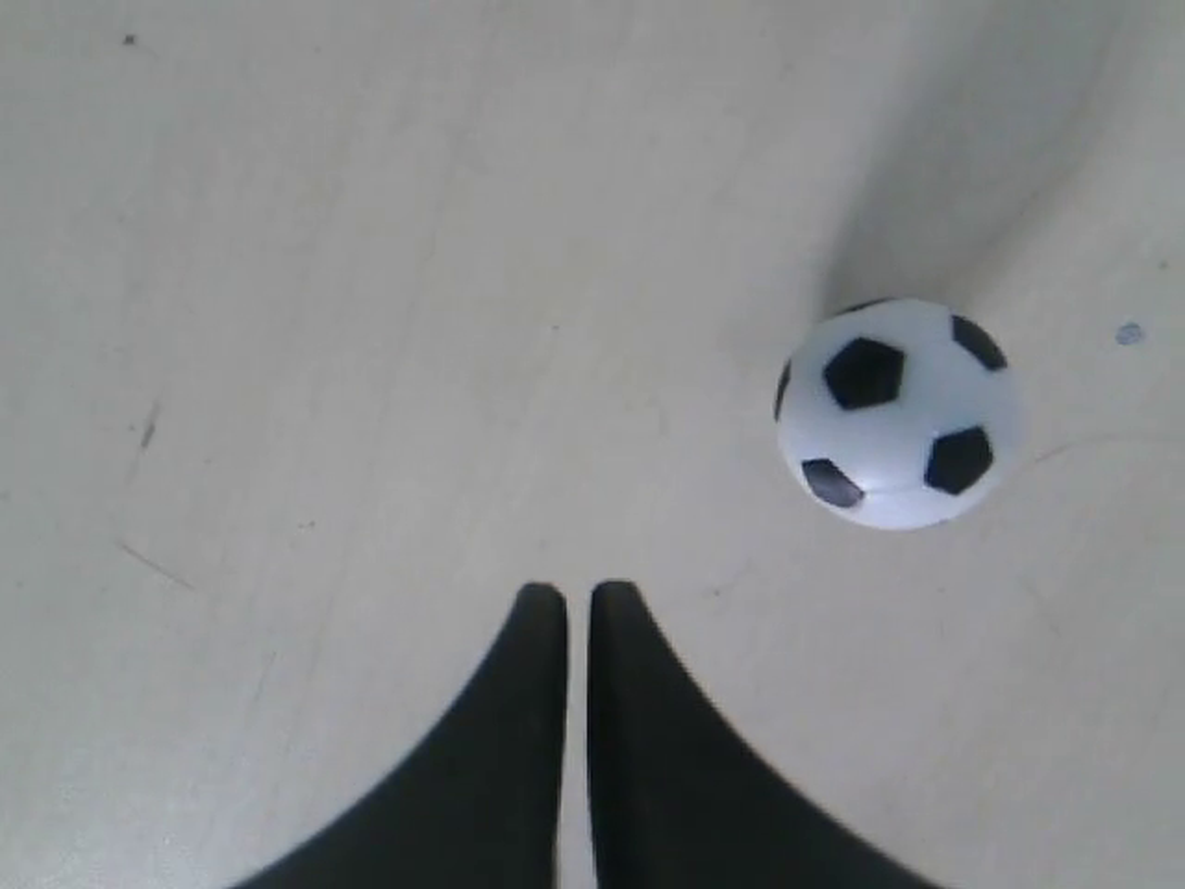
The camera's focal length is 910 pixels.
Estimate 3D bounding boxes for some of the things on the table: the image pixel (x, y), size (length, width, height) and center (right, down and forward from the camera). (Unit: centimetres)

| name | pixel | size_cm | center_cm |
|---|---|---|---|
| black white soccer ball | [891, 413] | [3.3, 2.8, 3.4] | [4.4, -0.7, 14.2] |

